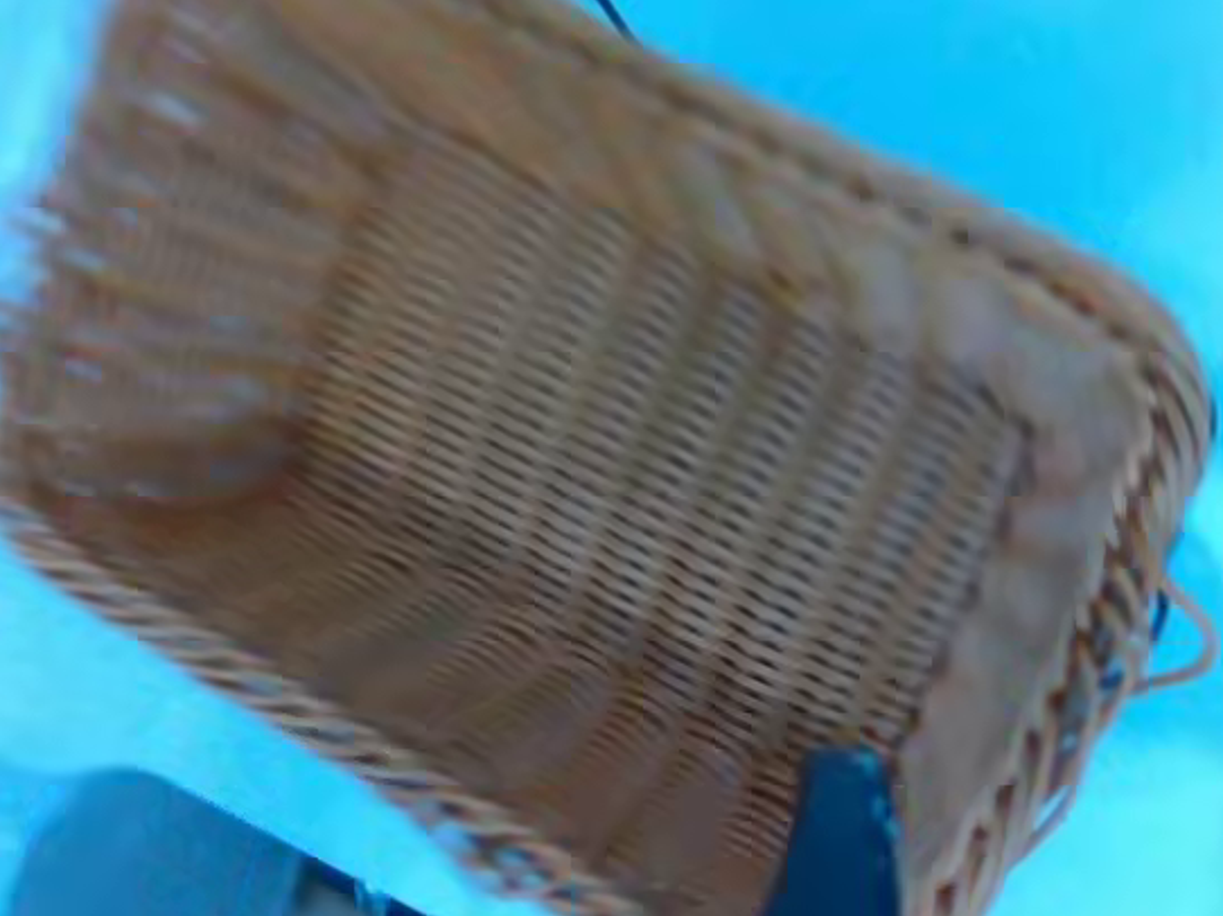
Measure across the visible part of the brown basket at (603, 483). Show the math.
Actual size ~ 20.1 cm
Edges: (417, 819), (769, 110)
Apparent size = sqrt((769 - 417)**2 + (819 - 110)**2) = 792 px
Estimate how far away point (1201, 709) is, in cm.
42.2
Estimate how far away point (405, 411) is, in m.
0.46
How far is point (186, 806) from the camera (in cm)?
54.7
